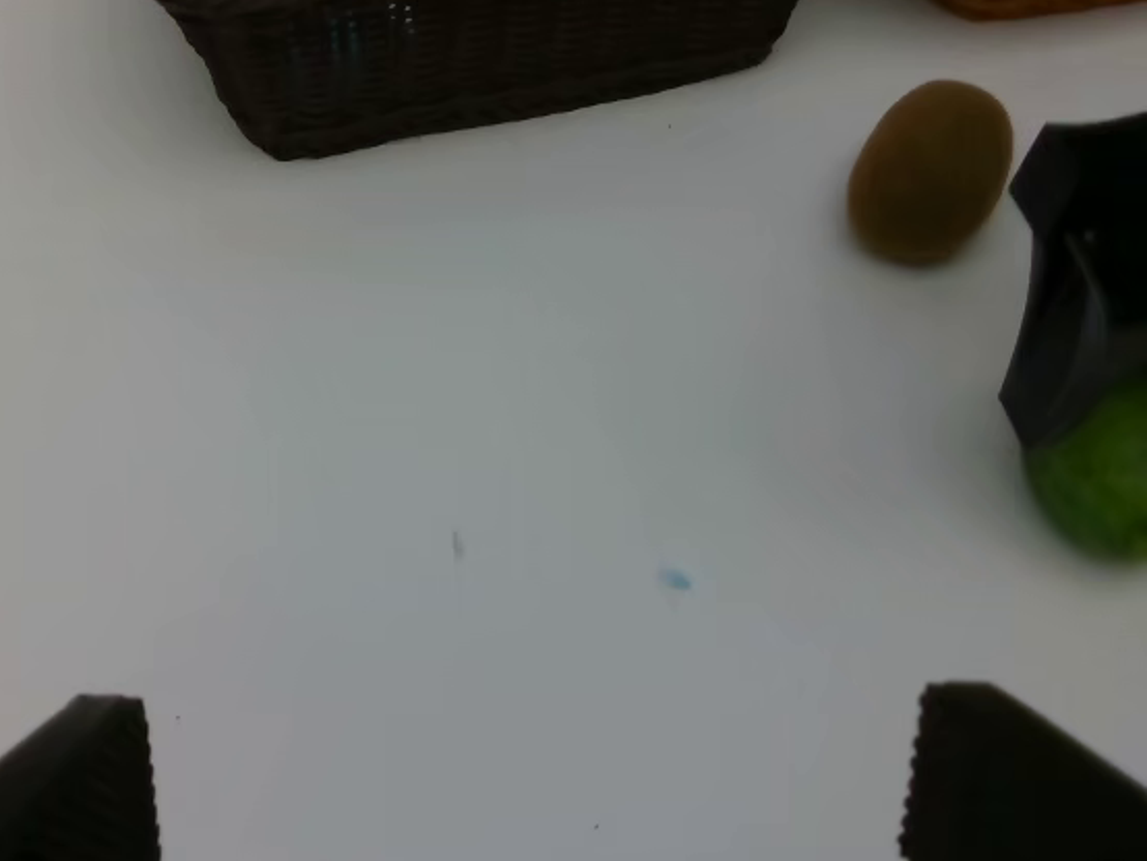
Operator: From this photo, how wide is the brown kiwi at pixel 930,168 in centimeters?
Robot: 5.4
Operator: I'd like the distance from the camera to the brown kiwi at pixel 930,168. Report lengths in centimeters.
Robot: 46.5
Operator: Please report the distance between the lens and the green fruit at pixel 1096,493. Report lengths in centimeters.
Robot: 38.2
